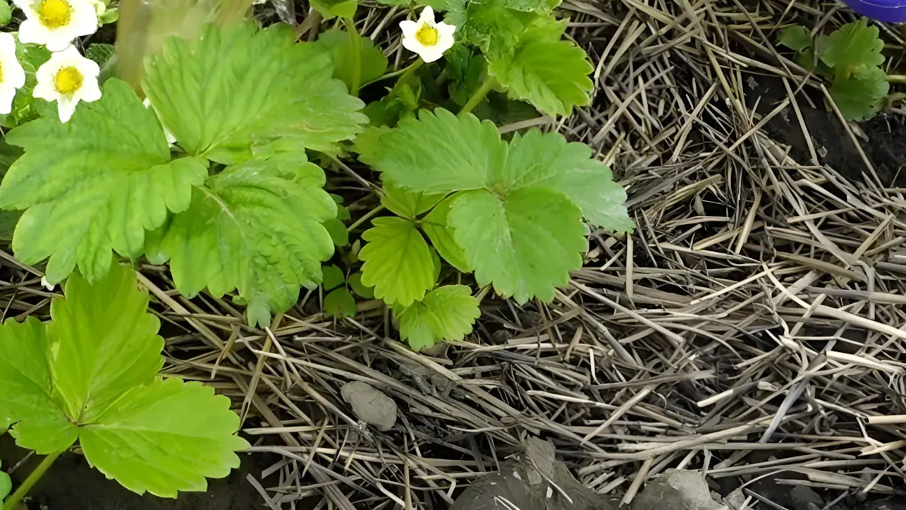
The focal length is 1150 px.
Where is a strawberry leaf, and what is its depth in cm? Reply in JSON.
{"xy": [504, 198], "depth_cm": 47.2}
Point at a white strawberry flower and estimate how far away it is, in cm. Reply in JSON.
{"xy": [55, 12], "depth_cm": 40.9}
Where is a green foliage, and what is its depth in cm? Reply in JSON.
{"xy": [101, 391], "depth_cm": 41.4}
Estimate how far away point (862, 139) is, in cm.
57.9
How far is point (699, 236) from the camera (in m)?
0.557
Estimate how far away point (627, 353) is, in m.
0.521
